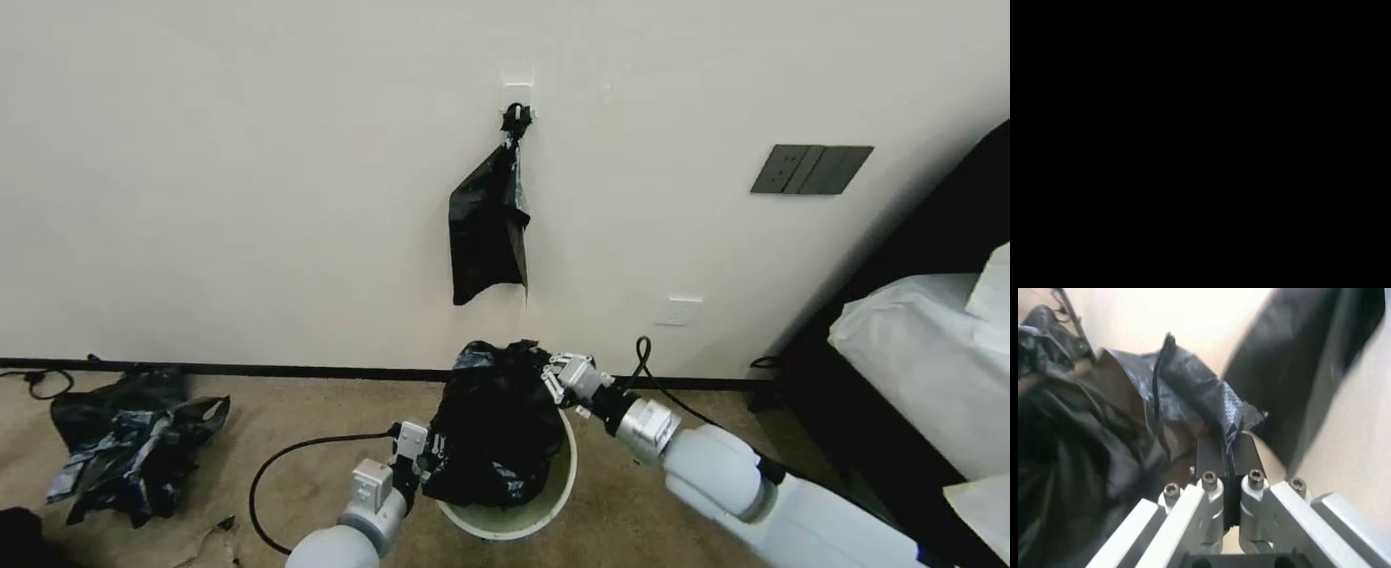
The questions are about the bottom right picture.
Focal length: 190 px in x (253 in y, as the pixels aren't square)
Q: How far back from the lens is the surface at (1048, 314)?
[1] 56 inches
[2] 26 inches
A: [2]
